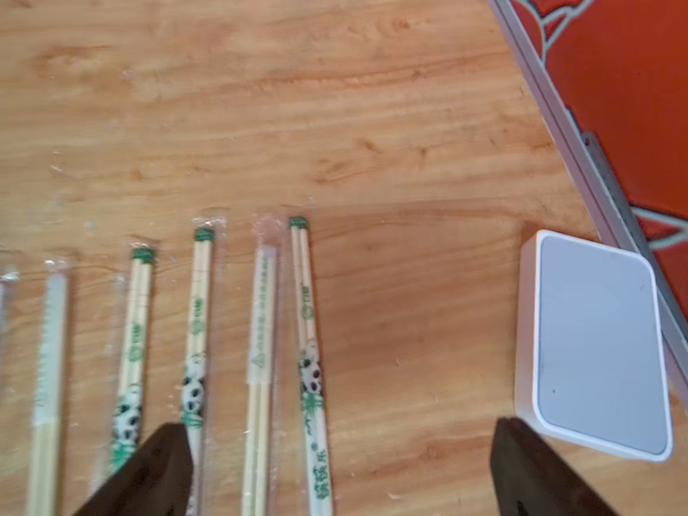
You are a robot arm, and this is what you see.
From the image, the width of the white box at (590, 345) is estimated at 76 mm.
